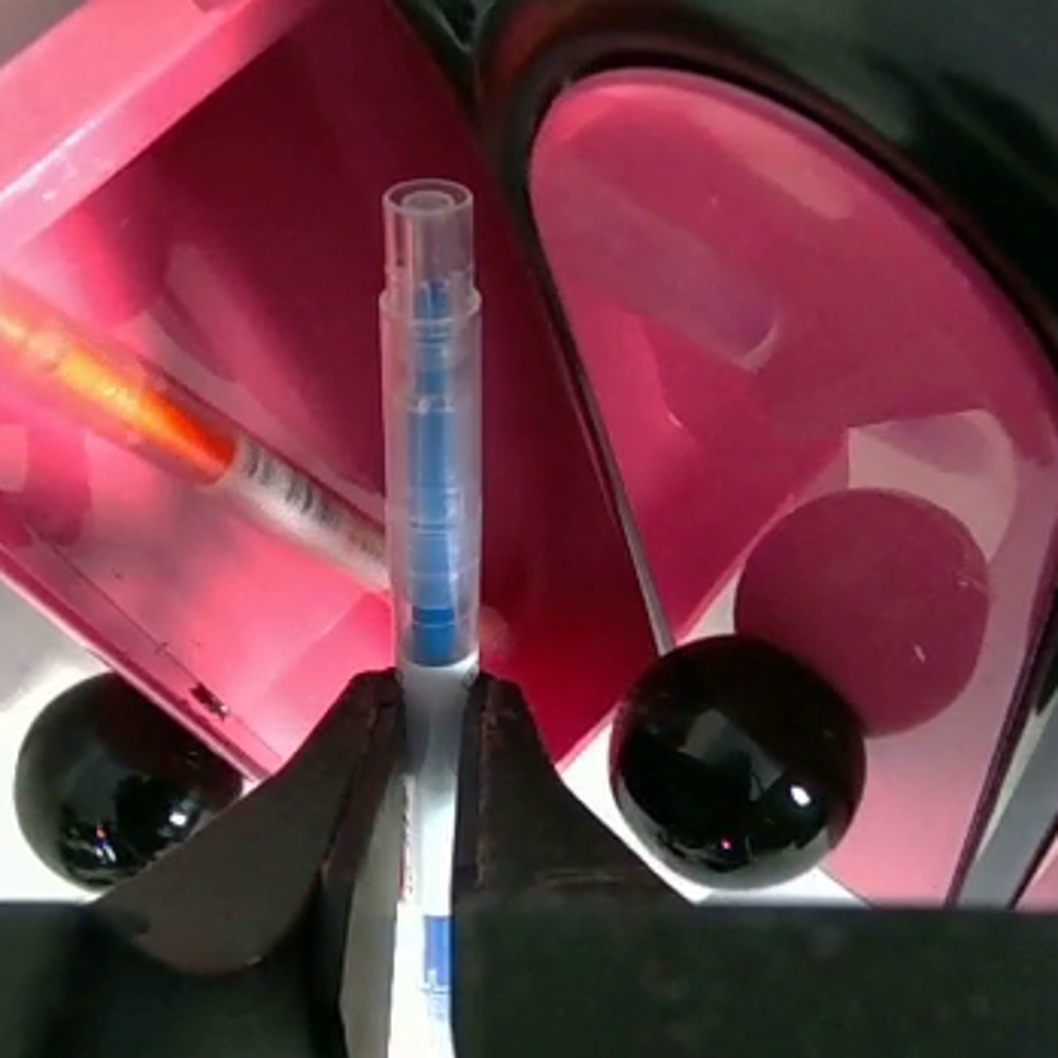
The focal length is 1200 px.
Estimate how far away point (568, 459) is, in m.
0.208
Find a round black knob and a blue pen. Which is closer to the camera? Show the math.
Round black knob: pixel (735, 747), depth ≈ 13.6 cm
Blue pen: pixel (431, 331), depth ≈ 11.2 cm
Compare the depths: 11.2 < 13.6
Closer to the camera: blue pen
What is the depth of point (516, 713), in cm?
12.6
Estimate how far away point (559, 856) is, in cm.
8.8
